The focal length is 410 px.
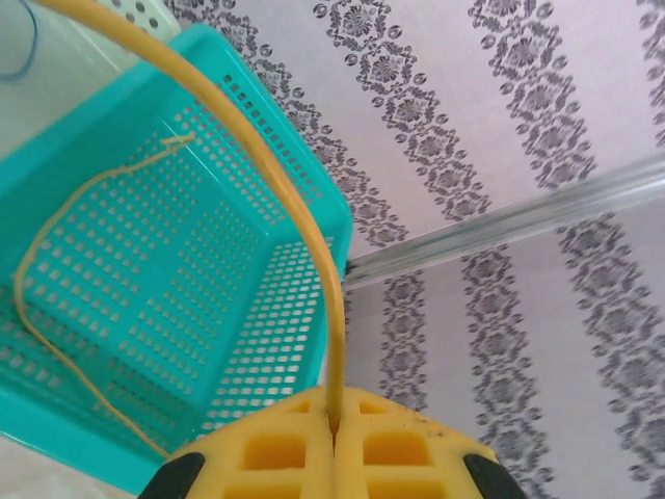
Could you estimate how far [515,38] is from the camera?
42.1 centimetres

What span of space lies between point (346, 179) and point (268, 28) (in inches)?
8.64

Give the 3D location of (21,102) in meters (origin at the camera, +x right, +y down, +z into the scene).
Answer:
(-0.241, -0.117, 0.313)

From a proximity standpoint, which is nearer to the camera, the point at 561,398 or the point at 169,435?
the point at 169,435

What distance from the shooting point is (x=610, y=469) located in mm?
372

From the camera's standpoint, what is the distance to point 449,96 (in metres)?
0.475

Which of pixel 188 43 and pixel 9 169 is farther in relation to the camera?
pixel 188 43

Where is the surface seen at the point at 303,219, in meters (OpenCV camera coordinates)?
(-0.005, -0.005, 0.066)

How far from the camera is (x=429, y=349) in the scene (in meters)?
0.559

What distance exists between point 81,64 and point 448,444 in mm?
436

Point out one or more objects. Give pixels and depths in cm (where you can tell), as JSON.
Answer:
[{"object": "loose yellow cable", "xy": [21, 304]}, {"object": "arching yellow cable", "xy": [275, 172]}, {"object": "teal basket", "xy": [265, 344], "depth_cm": 38.9}]

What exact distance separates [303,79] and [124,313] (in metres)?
0.326

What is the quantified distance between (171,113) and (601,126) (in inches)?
19.11

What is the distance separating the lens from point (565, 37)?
413 mm

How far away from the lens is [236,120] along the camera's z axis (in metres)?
0.061

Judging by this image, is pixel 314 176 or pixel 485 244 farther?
pixel 485 244

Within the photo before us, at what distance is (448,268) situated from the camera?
62.3 centimetres

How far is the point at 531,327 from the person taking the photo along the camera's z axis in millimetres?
493
